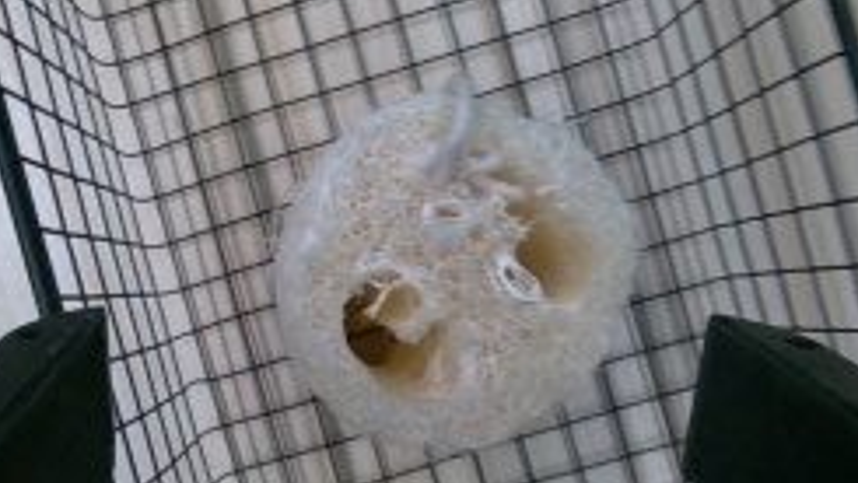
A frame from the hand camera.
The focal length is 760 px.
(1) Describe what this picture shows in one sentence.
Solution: A pale, round natural loofah slice with holes through it lies in a dark wire basket, with two dark gripper fingers at the lower edges of the view.
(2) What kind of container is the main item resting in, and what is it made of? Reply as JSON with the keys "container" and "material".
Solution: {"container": "basket", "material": "dark wire mesh"}
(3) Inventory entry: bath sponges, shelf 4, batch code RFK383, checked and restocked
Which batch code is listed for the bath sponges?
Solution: RFK383
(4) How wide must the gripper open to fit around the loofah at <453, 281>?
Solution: It measures about 6.1 centimeters.
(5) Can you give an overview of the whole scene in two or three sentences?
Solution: The view looks down into a basket made of thin dark wire, with a pale surface visible through the gaps. A round, cream-coloured loofah with a fibrous texture and open holes sits inside it. Two black gripper fingers reach in from the lower left and lower right corners.
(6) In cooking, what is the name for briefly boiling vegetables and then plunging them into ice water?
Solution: Blanching
